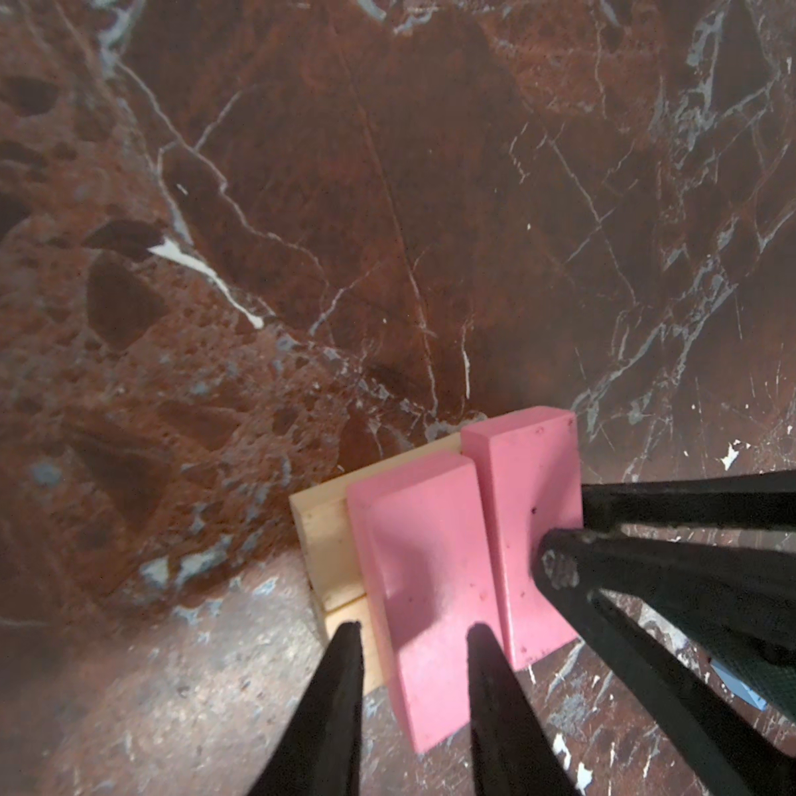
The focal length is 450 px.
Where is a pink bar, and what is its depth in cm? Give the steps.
Position in the image: (417, 521)
Endpoints: (406, 464), (462, 727)
Span in pixels = √((462 - 406)² + (727 - 464)²) = 269 px
Physical span ≈ 6.2 cm
Distance = focal length × physical span / span in pixels = 450 × 6.2 / 269 = 10.4 cm
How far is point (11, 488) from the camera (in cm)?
9.0
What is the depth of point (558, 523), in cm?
11.9
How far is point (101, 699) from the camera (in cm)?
10.1
